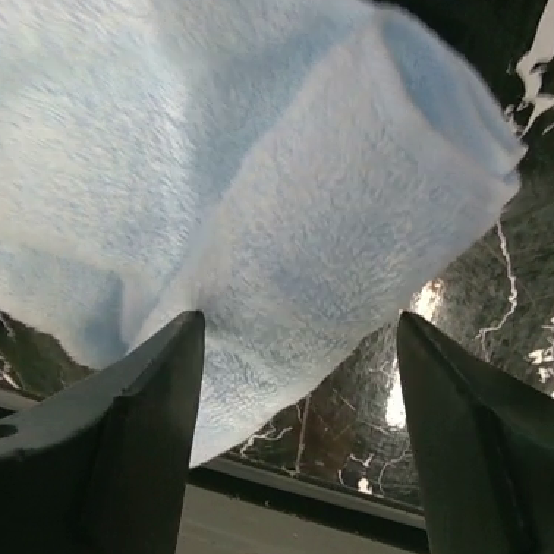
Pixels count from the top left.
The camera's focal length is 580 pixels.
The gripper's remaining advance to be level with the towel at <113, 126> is 5.1 cm.
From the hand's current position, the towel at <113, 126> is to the left.
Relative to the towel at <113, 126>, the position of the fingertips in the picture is lower.
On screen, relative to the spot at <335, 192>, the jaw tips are lower.
